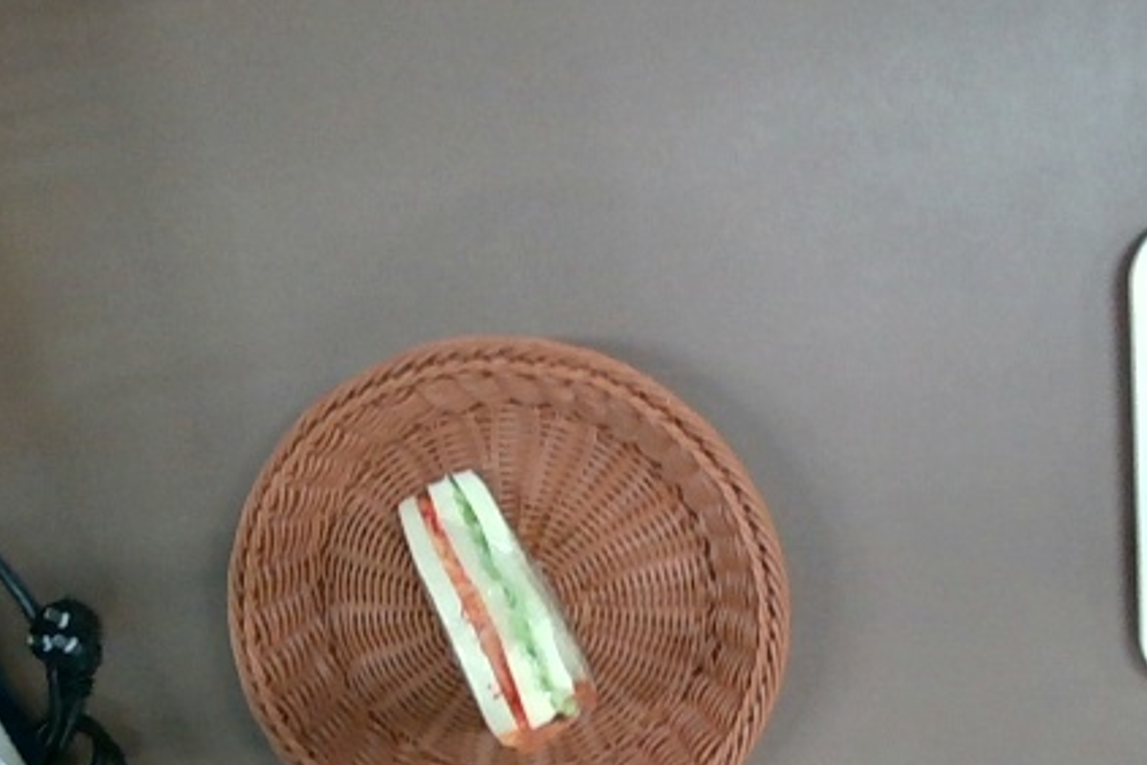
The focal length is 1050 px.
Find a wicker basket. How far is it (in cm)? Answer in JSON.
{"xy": [668, 709], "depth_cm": 60.0}
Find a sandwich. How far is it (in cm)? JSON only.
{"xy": [494, 603], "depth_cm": 51.2}
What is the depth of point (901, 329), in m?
0.57
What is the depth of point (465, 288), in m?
0.56
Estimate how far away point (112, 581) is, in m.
0.60
